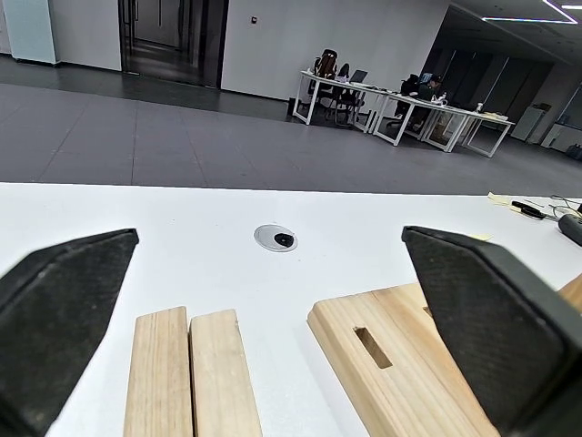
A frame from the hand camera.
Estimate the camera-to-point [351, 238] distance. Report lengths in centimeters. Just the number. 42
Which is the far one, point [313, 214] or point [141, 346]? point [313, 214]
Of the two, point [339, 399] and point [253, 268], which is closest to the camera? point [339, 399]
